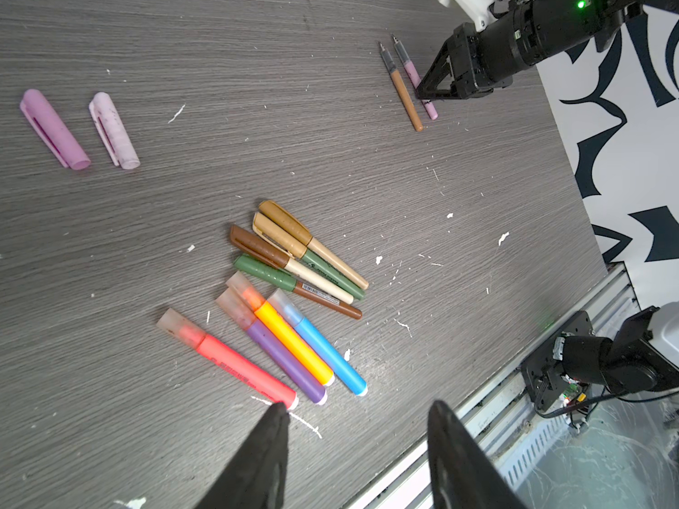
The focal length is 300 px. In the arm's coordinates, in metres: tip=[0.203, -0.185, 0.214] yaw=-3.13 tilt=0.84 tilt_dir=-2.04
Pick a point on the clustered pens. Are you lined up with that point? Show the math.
Clustered pens: pixel (291, 346)
Going straight down, the gripper lands at: (247, 364)
Error right in the picture ≈ 0.037 m
Error up in the picture ≈ 0.014 m
Picture right, in the arm's axes = (cos(yaw), sin(yaw)) = (cos(-3.13), sin(-3.13)) = (-1.000, -0.012)
Picture up, in the arm's axes = (-sin(yaw), cos(yaw)) = (0.012, -1.000)
Move = error right · picture right + error up · picture up = 0.037 · (-1.000, -0.012) + 0.014 · (0.012, -1.000) = (-0.037, -0.014) m
New position = tip + move = (0.203, -0.185) + (-0.037, -0.014) = (0.166, -0.199) m
Distance to move = √((-0.037)² + (-0.014)²) = 0.040 m
Lined up (within 0.02 m)? 0.040 ≥ 0.02, so no
